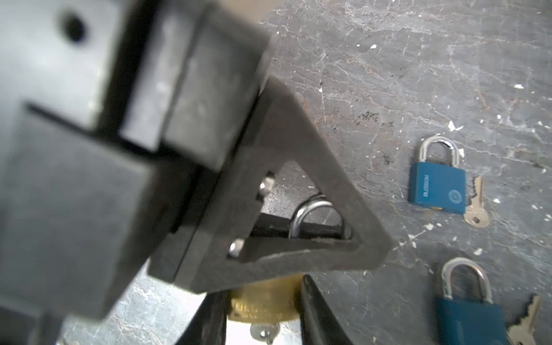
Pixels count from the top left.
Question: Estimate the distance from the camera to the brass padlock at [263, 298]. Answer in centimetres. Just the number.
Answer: 8.5

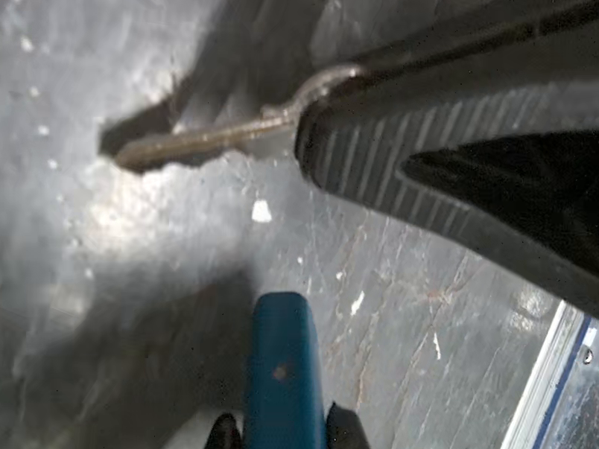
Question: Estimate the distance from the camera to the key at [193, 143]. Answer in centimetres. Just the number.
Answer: 8.2

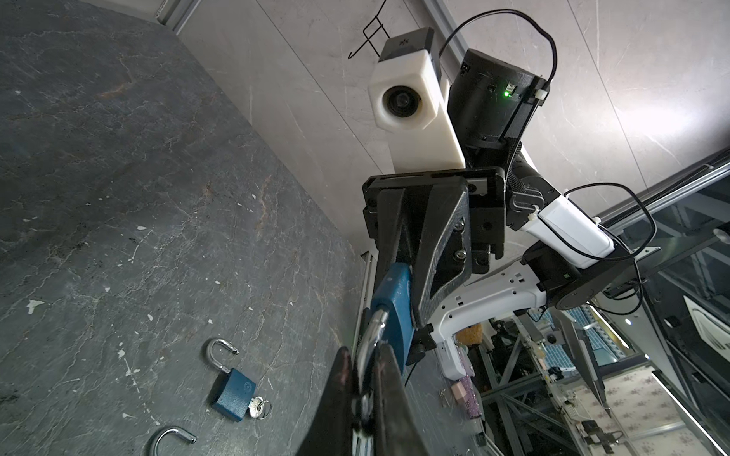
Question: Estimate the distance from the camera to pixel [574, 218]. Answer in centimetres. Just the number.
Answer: 32.0

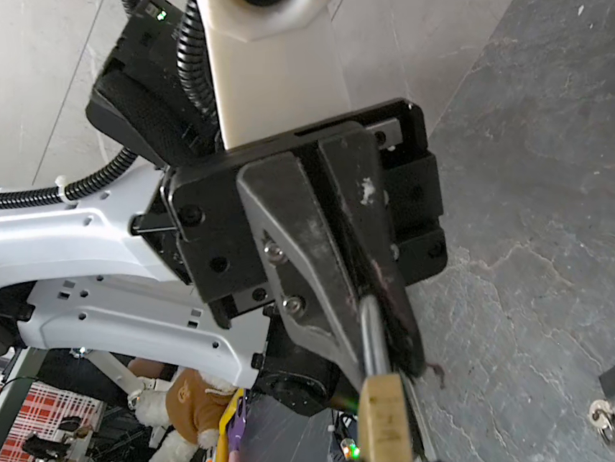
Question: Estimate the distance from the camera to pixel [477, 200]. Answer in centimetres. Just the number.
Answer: 49.5

